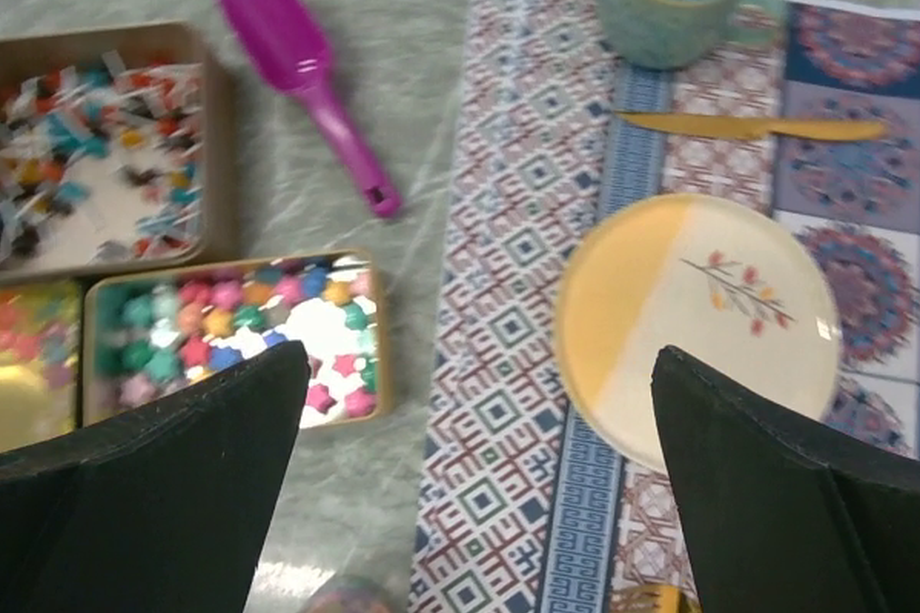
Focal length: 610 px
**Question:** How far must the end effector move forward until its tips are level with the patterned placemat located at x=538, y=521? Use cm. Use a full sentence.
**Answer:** The forward distance from the fingertips along the tool axis to the patterned placemat located at x=538, y=521 is 6.0 centimetres.

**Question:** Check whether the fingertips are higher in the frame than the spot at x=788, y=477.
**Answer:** Yes.

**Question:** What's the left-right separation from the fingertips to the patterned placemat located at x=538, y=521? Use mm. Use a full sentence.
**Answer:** The left/right gap between the gripper fingers and the patterned placemat located at x=538, y=521 measures 33 millimetres right.

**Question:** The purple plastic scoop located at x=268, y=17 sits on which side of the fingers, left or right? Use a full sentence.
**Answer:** For alignment with the purple plastic scoop located at x=268, y=17, the direction of travel is left.

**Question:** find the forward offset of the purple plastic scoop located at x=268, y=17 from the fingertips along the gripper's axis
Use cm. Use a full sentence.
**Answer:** In the gripper's forward direction, the gap from the tips to the purple plastic scoop located at x=268, y=17 measures 35.9 centimetres.

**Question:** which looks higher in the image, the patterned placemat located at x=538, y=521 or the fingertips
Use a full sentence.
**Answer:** In the image, the fingertips appear higher than the patterned placemat located at x=538, y=521.

